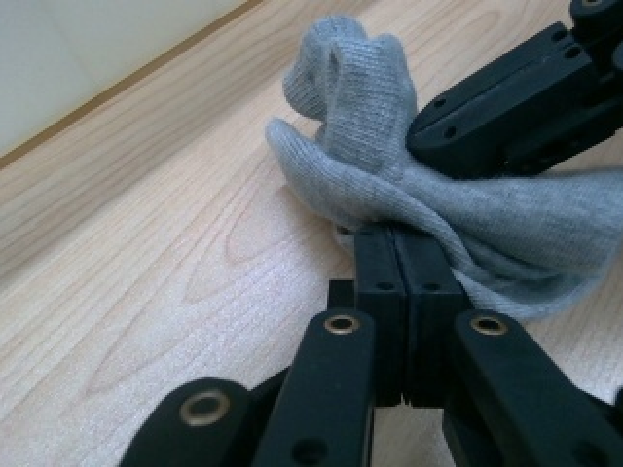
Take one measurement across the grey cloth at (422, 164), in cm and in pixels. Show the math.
Real size ~ 7.8 cm
Endpoints: (285, 87), (606, 267)
Apparent size = sqrt((606 - 285)**2 + (267 - 87)**2) = 368 px
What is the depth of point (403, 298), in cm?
6.5
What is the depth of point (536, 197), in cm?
7.7
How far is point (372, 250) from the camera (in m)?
0.08
